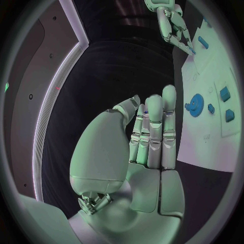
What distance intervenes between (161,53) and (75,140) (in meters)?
1.454

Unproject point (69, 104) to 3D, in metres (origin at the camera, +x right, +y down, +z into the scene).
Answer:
(-0.746, -0.201, 0.787)

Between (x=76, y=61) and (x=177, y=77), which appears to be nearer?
(x=177, y=77)

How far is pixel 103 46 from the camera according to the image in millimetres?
915

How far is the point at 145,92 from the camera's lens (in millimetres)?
653

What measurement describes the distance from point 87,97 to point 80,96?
5.33 inches

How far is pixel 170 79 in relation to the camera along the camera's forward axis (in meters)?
0.632

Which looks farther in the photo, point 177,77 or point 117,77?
point 117,77

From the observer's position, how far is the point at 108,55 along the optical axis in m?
0.839

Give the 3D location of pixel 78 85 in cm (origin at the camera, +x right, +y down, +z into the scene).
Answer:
(-64.8, -43.2, 82.5)

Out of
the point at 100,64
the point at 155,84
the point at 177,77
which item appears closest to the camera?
the point at 177,77

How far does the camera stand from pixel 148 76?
67.8 cm

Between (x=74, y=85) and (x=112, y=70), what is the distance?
0.610 m

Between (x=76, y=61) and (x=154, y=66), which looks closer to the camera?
(x=154, y=66)

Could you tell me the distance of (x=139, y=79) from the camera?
68.8 centimetres

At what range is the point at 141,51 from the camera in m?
0.757

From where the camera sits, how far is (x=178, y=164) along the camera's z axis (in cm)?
18.5

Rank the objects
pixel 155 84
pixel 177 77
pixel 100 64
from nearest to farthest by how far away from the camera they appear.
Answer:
1. pixel 177 77
2. pixel 155 84
3. pixel 100 64

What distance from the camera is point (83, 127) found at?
0.690 meters

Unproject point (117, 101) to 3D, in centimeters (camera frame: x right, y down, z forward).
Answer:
(-5.8, -16.7, 67.6)

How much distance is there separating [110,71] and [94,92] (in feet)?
0.917

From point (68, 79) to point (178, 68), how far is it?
4.899 feet

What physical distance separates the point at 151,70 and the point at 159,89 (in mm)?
225
